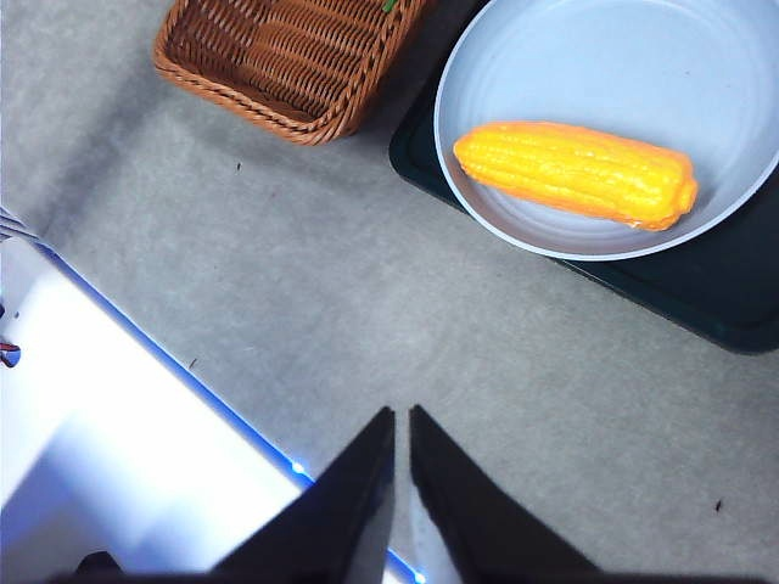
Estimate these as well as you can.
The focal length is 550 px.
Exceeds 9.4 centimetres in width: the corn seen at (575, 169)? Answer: no
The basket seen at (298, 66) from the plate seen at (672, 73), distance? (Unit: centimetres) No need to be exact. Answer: 26 centimetres
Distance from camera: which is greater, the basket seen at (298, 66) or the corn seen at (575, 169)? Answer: the basket
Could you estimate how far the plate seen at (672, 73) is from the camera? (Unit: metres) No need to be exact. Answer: 0.33 metres
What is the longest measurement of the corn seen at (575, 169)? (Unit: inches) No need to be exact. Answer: 5 inches
